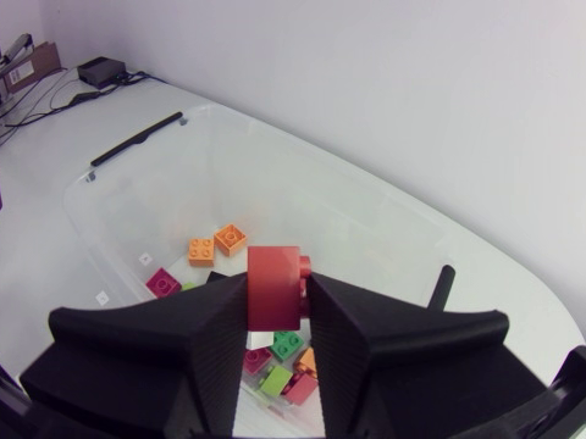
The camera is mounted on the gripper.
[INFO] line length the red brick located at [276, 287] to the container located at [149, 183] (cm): 21.4
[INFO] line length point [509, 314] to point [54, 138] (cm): 104.2
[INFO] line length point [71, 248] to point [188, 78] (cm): 52.8
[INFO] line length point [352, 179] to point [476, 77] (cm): 29.2
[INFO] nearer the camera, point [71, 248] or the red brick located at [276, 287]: red brick located at [276, 287]
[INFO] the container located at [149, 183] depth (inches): 10.0
